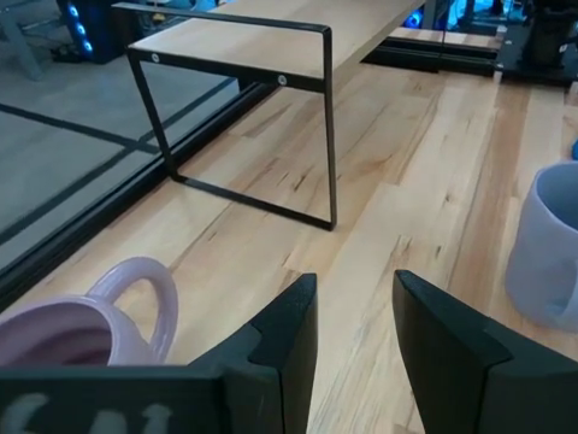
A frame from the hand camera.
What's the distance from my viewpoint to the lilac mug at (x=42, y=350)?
Around 20.9 cm

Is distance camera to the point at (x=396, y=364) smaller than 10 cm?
No

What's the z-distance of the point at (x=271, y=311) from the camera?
Around 7.9 cm

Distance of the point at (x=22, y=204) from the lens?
Around 190.0 cm

